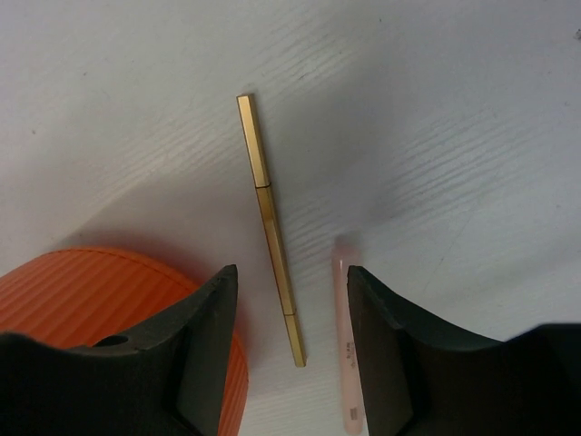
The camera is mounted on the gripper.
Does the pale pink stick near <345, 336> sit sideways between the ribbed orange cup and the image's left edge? No.
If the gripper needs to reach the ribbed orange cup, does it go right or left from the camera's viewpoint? Left.
